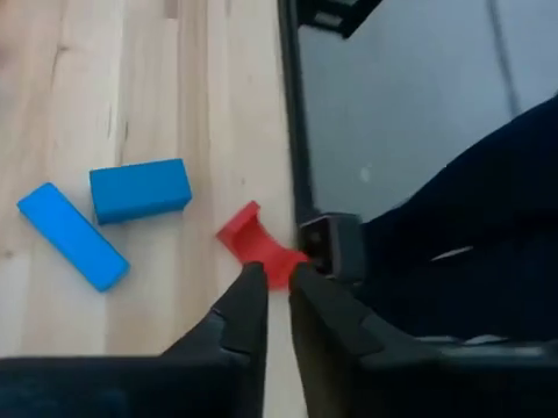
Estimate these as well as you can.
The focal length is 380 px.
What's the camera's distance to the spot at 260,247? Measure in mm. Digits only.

276

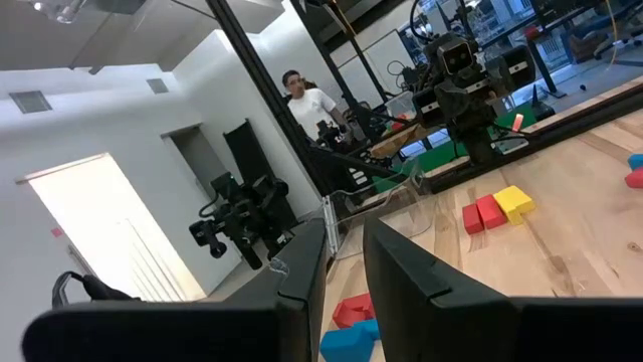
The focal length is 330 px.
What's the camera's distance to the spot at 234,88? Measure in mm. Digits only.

4260

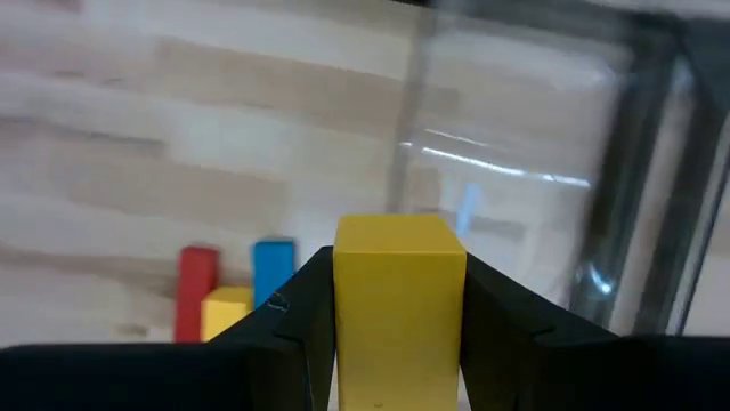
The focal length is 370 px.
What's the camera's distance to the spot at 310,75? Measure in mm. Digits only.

263

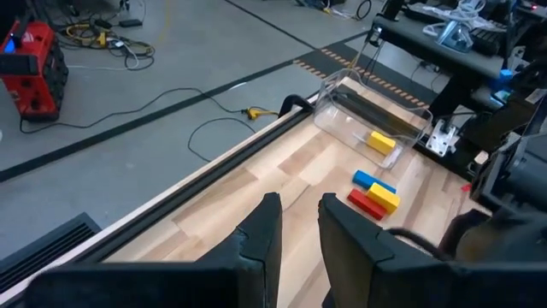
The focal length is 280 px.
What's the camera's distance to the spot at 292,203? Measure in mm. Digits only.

518

